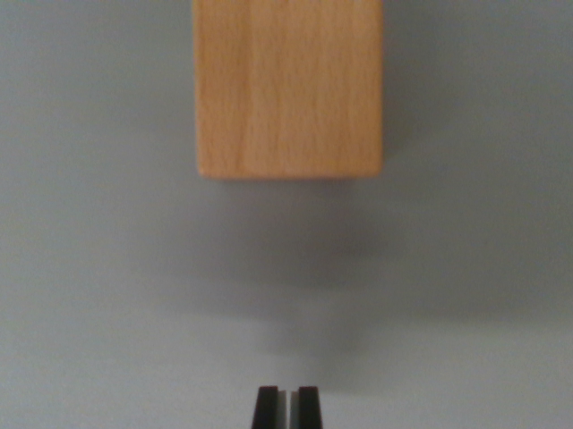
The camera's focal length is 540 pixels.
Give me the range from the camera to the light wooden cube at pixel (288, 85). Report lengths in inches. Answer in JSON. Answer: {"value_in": 5.0}
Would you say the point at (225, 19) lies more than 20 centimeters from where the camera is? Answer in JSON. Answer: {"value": false}
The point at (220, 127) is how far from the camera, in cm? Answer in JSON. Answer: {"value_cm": 12.7}
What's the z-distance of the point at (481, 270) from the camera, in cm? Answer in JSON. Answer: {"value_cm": 17.4}
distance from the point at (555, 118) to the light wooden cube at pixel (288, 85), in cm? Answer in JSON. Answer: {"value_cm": 9.4}
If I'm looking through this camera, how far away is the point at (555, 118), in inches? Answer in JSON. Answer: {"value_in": 6.7}
